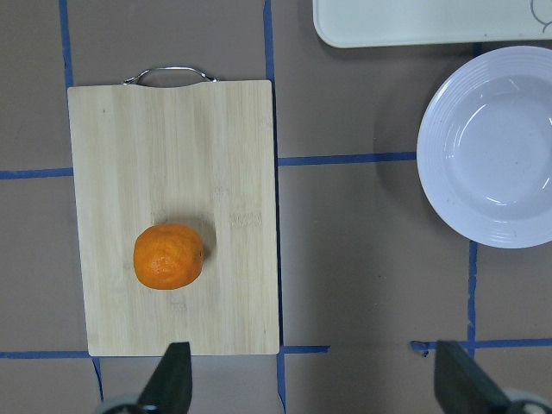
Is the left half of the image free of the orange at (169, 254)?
no
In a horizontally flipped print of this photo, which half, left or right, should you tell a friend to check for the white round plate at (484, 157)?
left
